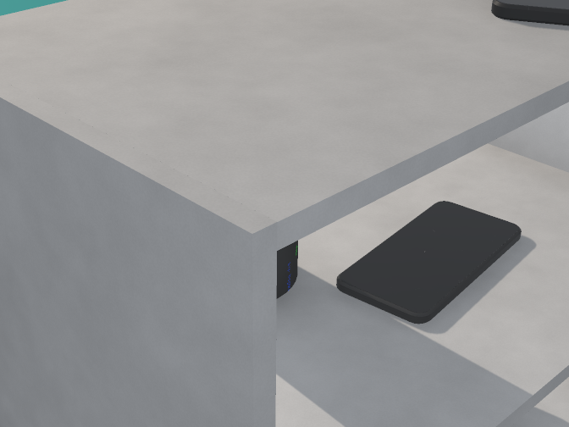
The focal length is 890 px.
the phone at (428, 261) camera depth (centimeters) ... 60
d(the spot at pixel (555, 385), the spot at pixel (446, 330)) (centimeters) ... 7
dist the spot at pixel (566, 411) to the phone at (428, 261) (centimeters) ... 26
